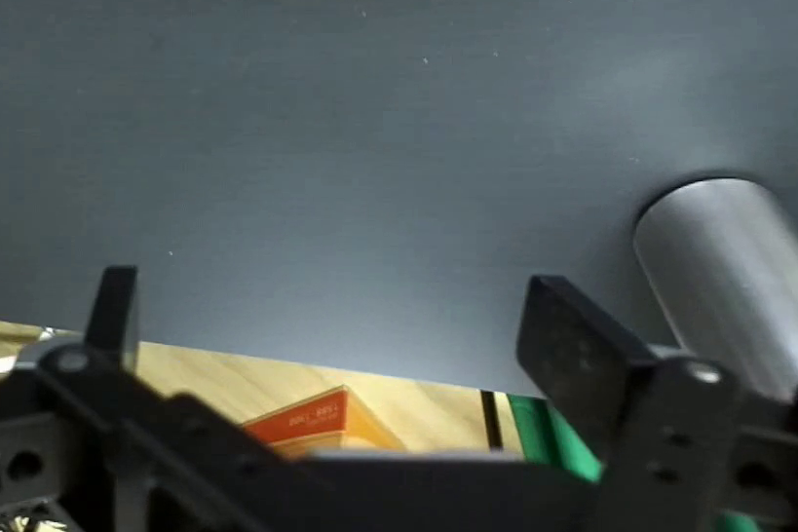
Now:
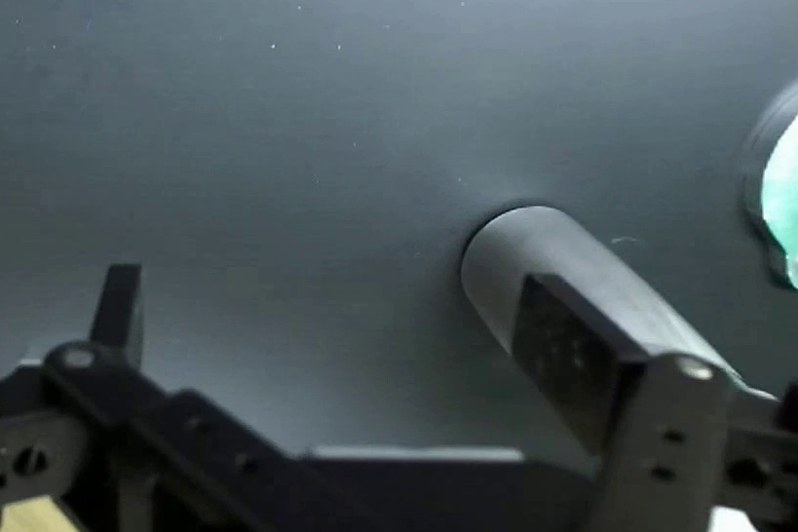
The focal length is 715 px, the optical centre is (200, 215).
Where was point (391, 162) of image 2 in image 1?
[556, 150]
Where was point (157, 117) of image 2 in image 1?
[317, 133]
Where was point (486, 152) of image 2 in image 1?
[663, 132]
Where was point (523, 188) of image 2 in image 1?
[707, 158]
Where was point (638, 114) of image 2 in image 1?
out of view
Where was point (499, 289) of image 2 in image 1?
[670, 277]
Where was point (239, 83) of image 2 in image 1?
[394, 96]
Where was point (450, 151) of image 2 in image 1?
[621, 134]
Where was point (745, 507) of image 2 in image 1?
on the gripper
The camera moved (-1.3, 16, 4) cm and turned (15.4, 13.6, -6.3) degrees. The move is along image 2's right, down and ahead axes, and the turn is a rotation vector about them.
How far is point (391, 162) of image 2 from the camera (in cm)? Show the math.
Match in image 1: (556, 150)
Lens distortion: small
With the camera's turn undone = (556, 150) rotated by (-15.4, -13.6, 6.3) degrees = (361, 370)
Parallax in y = 370 − 162 = 208 px
Pixels from centre = 370 − 215 = 155 px
Depth = (focal length × move down − pixels from centre × move ahead) / parallax = (715 × 16 − 155 × 4) / 208 = (11440 − 620) / 208 = 10820 / 208 = 52.0 cm
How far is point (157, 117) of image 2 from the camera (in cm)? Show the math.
Match in image 1: (317, 133)
Lens distortion: small
With the camera's turn undone = (317, 133) rotated by (-15.4, -13.6, 6.3) degrees = (143, 331)
Parallax in y = 331 − 117 = 214 px
Pixels from centre = 331 − 215 = 116 px
Depth = (focal length × move down − pixels from centre × move ahead) / parallax = (715 × 16 − 116 × 4) / 214 = (11440 − 464) / 214 = 10976 / 214 = 51.3 cm
